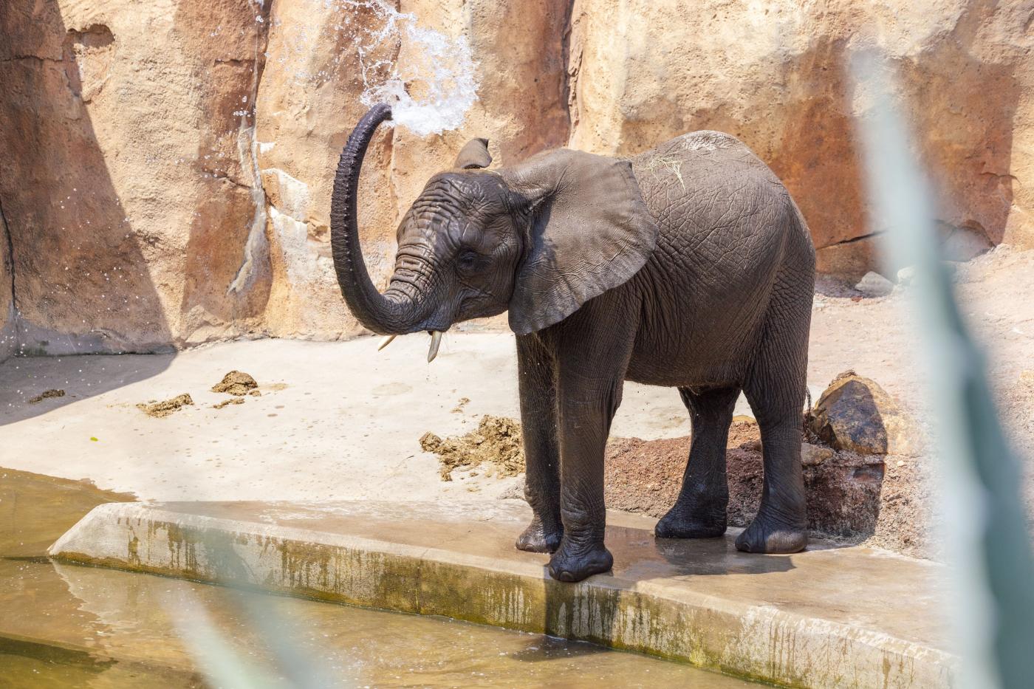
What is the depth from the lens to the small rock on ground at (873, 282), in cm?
2053.9
